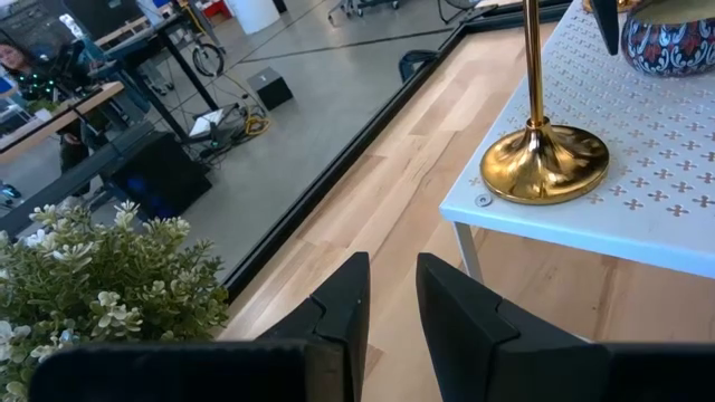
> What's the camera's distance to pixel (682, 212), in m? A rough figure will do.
About 0.16 meters
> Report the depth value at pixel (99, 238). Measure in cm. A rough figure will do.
About 26 centimeters
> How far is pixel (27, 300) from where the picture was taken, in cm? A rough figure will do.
About 23 centimeters
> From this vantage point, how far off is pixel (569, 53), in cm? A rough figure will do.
About 29 centimeters
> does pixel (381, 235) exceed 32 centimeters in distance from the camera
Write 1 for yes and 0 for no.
1
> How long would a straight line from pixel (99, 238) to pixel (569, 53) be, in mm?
About 385 millimeters
